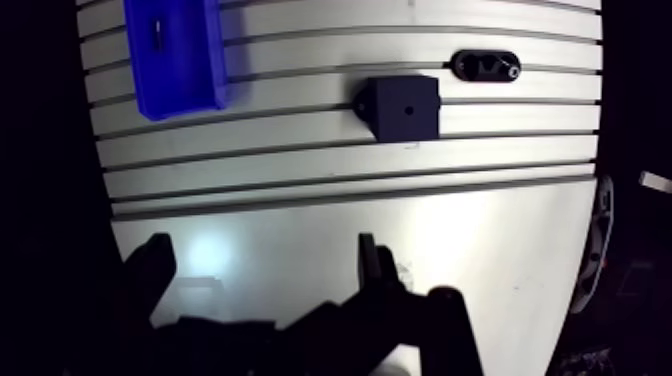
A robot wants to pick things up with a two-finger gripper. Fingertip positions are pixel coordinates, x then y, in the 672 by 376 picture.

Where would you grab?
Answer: [[485, 45], [491, 89]]

